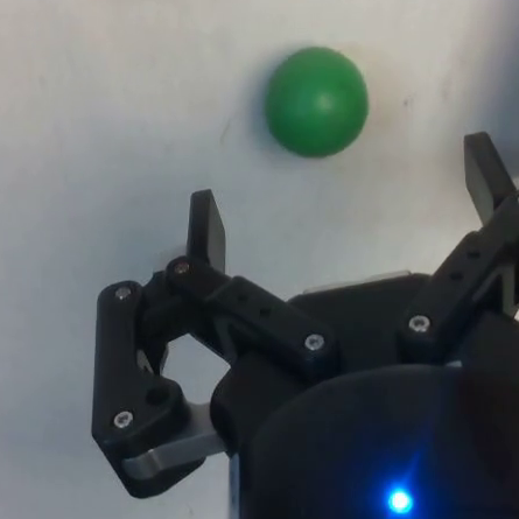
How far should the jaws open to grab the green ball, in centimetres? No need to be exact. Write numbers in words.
four centimetres
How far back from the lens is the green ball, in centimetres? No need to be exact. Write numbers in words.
twenty-eight centimetres
